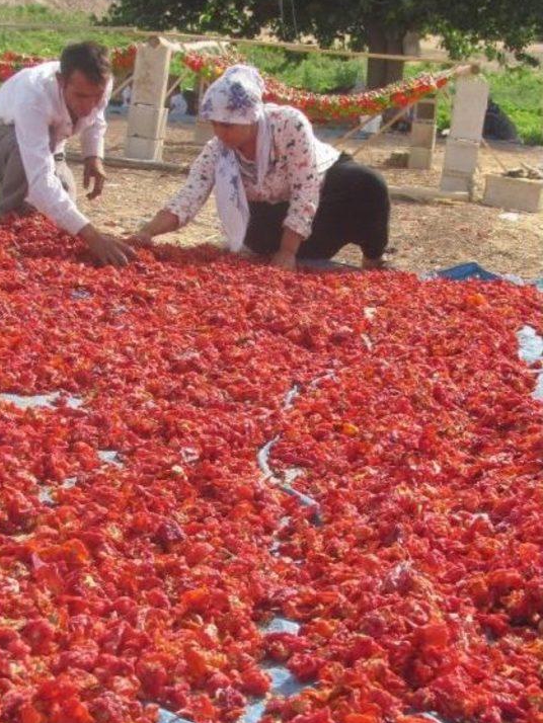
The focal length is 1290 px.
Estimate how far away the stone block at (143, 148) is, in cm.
1271.1
